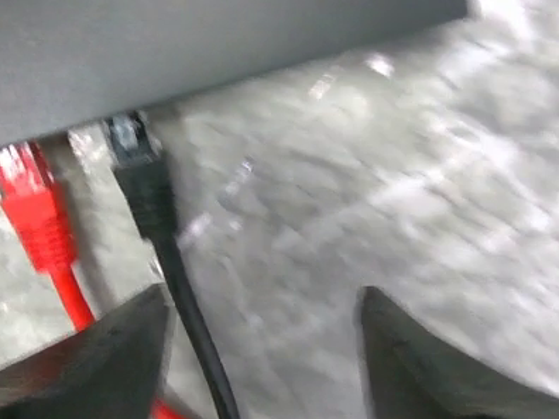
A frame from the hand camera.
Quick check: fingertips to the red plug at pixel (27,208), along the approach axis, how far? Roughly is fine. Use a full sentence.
In the gripper's forward direction, the gap from the tips to the red plug at pixel (27,208) measures 1 cm.
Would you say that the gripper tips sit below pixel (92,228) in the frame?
Yes.
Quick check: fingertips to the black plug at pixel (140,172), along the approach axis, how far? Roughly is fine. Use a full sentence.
In the gripper's forward direction, the gap from the tips to the black plug at pixel (140,172) measures 2 cm.
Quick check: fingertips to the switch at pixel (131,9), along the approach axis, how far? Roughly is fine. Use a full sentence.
In the gripper's forward direction, the gap from the tips to the switch at pixel (131,9) measures 3 cm.
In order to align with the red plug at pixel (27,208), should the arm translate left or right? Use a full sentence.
To grasp the red plug at pixel (27,208), the jaws have to slide left.
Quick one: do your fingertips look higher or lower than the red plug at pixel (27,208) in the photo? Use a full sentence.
In the photo, the fingertips appear lower than the red plug at pixel (27,208).
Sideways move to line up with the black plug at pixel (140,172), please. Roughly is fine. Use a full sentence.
Compared with the fingertips, the black plug at pixel (140,172) sits off to the side by 3 cm to the left.
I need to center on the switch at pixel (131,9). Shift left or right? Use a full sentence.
In the photo, the switch at pixel (131,9) is found to the left of the gripper.
